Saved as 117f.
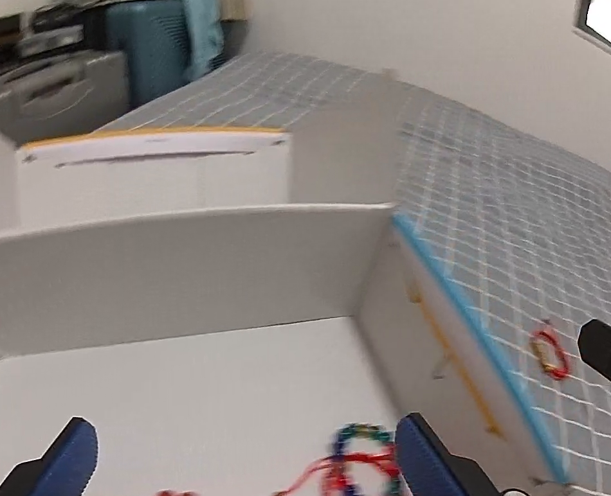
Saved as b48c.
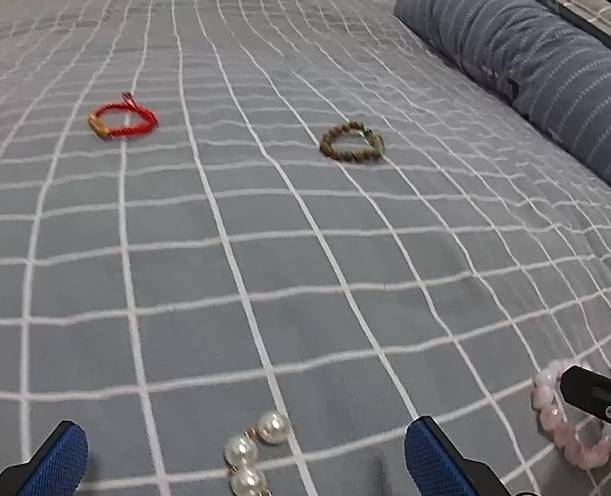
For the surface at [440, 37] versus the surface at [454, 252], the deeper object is the surface at [440, 37].
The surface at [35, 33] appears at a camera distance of 56.9 cm.
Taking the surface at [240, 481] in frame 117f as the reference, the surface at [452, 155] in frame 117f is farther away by 61.1 cm.
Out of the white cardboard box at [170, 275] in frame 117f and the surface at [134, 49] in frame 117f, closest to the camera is the white cardboard box at [170, 275] in frame 117f.
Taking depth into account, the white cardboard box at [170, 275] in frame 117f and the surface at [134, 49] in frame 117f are 77.3 cm apart.
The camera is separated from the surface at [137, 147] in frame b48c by 25.7 cm.
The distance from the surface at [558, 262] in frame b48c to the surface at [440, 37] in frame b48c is 78.5 cm.
